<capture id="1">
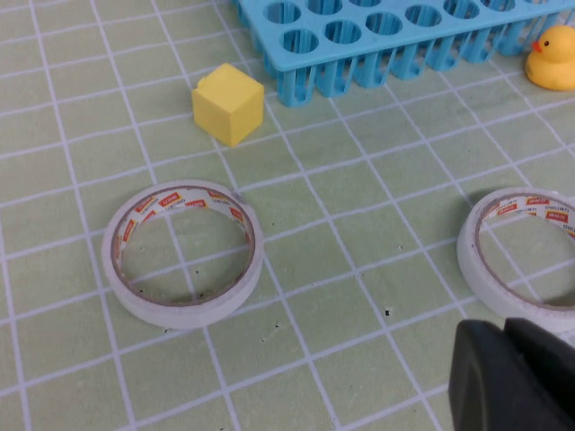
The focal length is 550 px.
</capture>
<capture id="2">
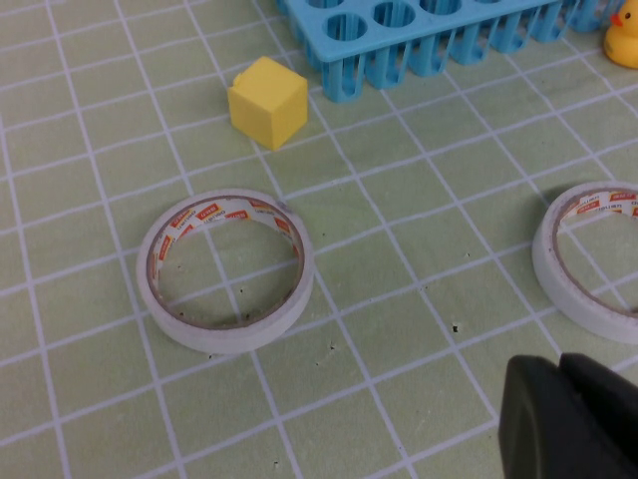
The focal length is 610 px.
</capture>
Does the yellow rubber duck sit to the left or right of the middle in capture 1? Right.
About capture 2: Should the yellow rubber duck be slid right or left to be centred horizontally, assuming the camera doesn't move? Left.
